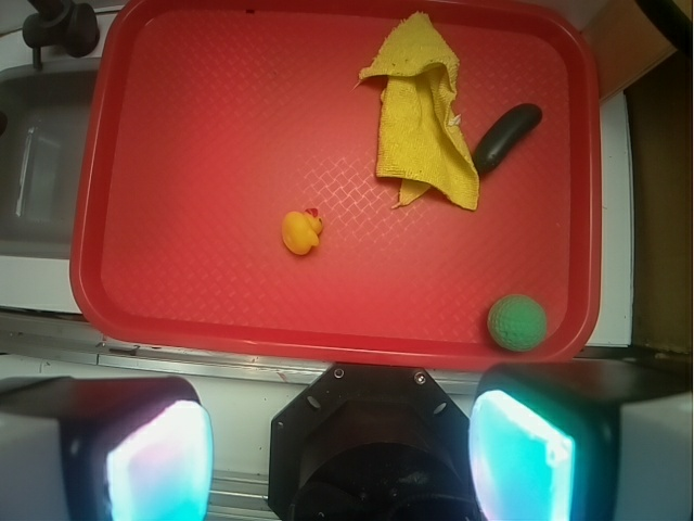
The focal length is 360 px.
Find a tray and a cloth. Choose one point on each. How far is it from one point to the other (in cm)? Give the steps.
Tray: at (218, 130), depth ≈ 29.1 cm
Cloth: at (423, 110), depth ≈ 27.9 cm
Offset in the image plane ≈ 16.6 cm
Depth offset = 29.1 − 27.9 = 1.2 cm
Straight-line distance = √(offset in the image plane² + depth offset²) = √(16.6² + 1.2²) = 16.6 cm
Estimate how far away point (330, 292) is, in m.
0.281
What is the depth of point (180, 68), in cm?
29.6
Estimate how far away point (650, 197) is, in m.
0.273
